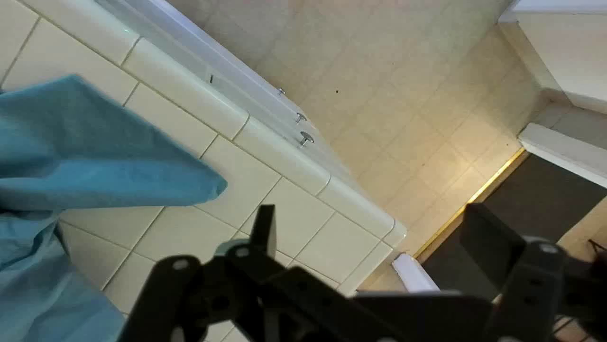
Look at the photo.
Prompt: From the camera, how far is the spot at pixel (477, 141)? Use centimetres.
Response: 162.4

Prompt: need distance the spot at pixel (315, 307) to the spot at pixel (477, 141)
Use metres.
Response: 1.745

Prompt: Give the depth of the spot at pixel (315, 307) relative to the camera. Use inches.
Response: 3.3

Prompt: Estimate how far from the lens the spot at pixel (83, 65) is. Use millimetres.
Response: 395

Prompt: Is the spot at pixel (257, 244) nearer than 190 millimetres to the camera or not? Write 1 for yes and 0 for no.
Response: 1

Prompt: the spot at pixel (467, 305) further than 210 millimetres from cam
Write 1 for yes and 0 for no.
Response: 0

